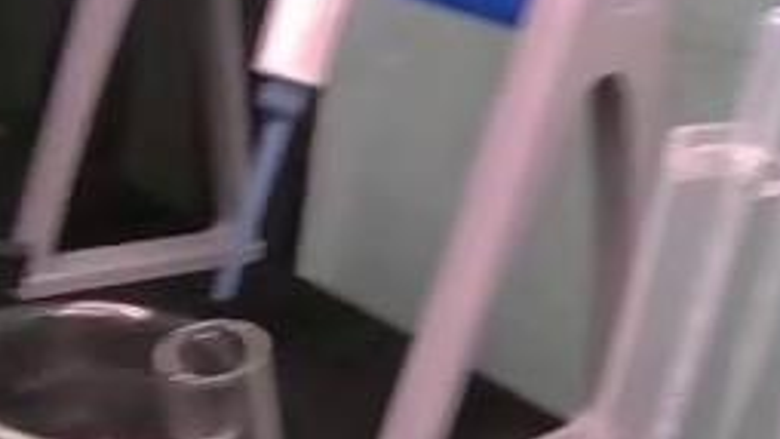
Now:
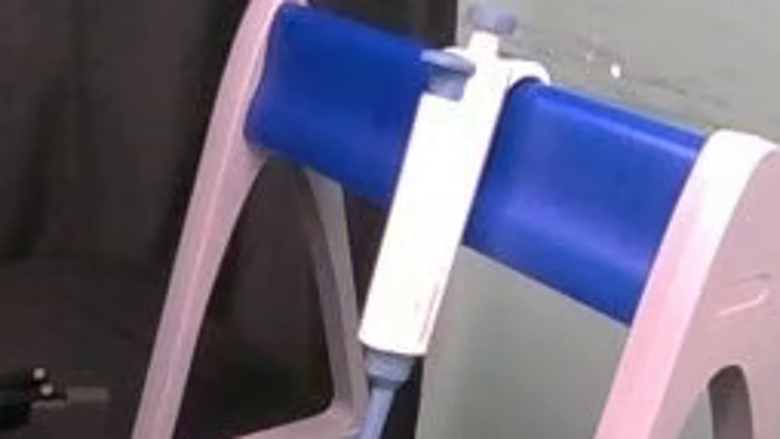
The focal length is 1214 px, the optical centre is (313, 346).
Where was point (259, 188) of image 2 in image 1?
[145, 49]
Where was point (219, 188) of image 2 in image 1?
out of view
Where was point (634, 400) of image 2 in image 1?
[524, 93]
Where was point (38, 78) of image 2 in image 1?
out of view
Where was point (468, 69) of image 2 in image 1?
out of view
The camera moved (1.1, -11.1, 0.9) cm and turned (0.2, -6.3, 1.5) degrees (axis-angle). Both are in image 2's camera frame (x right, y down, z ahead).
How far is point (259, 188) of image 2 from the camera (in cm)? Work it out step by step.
Match in image 1: (145, 49)
Lens distortion: small
Corrected for the turn = (145, 49) rotated by (-0.2, 6.3, -1.5) degrees = (272, 59)
Disparity in y = 59 - 188 = -129 px
Pixels from centre = 59 - 346 = -287 px
Depth = (focal length * move down - pixels from centre * move ahead) / disparity = (1214 * (-11.1) - (-287) * 0.9) / (-129) = (-13475.4 - (-258.3)) / (-129) = -13217.1 / (-129) = 102.5 cm
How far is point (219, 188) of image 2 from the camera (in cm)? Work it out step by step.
Match in image 1: out of view, so can't triangulate
Depth ~ 61.4 cm
